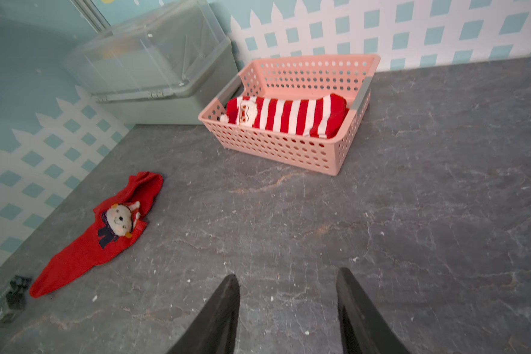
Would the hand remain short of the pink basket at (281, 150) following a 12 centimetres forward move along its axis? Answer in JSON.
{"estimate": true}
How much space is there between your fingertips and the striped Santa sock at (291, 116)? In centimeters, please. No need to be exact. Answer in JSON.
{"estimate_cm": 32}
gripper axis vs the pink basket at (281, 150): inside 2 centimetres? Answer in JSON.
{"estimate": false}
